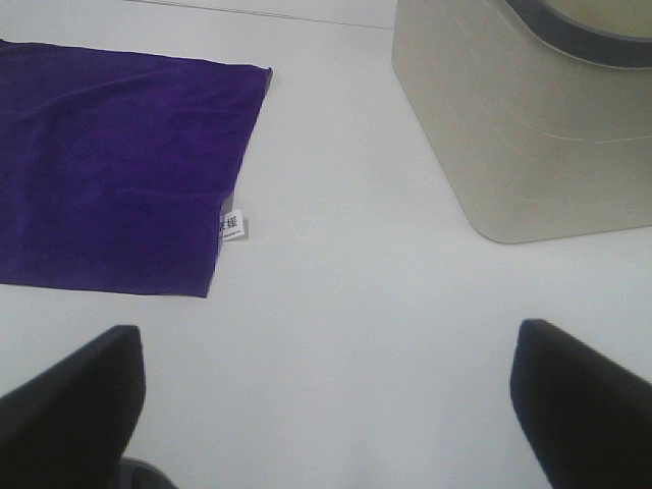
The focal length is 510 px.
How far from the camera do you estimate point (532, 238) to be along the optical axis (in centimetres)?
44.4

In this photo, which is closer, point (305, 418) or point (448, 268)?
point (305, 418)

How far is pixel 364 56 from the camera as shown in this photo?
0.62 meters

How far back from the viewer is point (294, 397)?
14.08 inches

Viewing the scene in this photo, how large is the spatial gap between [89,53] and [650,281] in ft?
2.02

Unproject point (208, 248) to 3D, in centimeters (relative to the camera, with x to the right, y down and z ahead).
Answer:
(-10.0, 1.8, 43.3)

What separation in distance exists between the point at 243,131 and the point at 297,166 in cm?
7.4

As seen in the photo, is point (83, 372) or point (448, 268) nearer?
point (83, 372)

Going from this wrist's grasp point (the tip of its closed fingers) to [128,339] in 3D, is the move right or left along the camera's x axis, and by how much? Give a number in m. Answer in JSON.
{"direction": "left", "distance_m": 0.043}

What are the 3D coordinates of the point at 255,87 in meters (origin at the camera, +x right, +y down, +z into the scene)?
(-0.079, -0.156, 0.570)

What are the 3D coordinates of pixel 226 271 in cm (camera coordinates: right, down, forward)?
(-8.2, 3.7, 42.1)

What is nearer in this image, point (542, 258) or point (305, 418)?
point (305, 418)

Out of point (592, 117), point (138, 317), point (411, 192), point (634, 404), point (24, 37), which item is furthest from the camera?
point (24, 37)

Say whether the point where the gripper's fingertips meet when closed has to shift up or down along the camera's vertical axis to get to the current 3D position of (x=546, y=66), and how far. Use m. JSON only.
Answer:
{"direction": "up", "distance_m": 0.129}

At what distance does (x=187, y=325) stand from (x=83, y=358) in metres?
0.30

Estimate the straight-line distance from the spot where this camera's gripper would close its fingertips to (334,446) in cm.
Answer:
24.6

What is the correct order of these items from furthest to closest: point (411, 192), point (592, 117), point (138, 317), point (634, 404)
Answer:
point (411, 192) > point (138, 317) > point (592, 117) > point (634, 404)

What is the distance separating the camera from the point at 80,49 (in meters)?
0.59

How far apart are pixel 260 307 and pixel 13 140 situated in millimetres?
310

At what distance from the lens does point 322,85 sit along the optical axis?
57.9 cm

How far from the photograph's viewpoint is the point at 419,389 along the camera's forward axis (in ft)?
1.19

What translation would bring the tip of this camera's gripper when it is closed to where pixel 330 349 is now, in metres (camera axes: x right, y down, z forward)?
(0.003, 0.060, 0.260)

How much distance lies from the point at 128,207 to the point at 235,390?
0.20 metres

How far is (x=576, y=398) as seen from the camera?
0.311 ft

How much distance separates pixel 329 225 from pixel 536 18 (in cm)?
22.8

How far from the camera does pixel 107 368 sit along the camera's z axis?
0.10m

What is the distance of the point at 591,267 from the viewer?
0.43m
